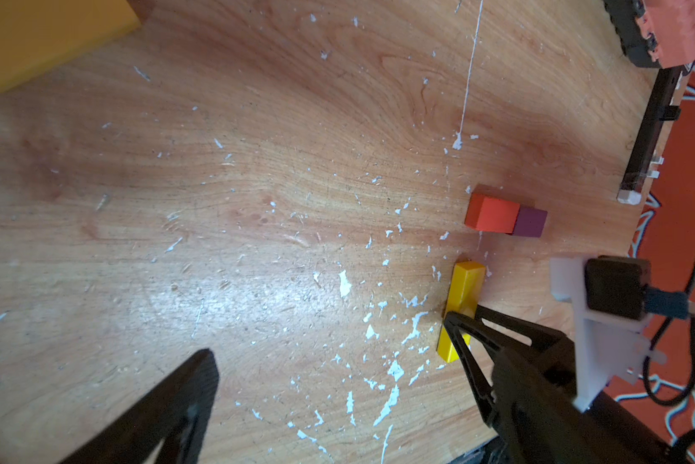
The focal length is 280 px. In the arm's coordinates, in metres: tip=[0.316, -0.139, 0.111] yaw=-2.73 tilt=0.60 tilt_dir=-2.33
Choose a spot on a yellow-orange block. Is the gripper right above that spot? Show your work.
Yellow-orange block: at (31, 15)
Going straight down, the gripper lands at: (271, 258)
Offset right in the picture ≈ -0.076 m
Offset up in the picture ≈ 0.105 m
Picture right, in the arm's axes = (cos(yaw), sin(yaw)) = (cos(-2.73), sin(-2.73)) = (-0.916, -0.400)
Picture up, in the arm's axes = (-sin(yaw), cos(yaw)) = (0.400, -0.916)
Move = offset right · picture right + offset up · picture up = -0.076 · (-0.916, -0.400) + 0.105 · (0.400, -0.916) = (0.112, -0.066) m
New position = tip + move = (0.316, -0.139) + (0.112, -0.066) = (0.428, -0.205) m
Length of the move = √(0.112² + (-0.066)²) = 0.130 m
Lined up (within 0.02 m)? 0.130 ≥ 0.02, so no
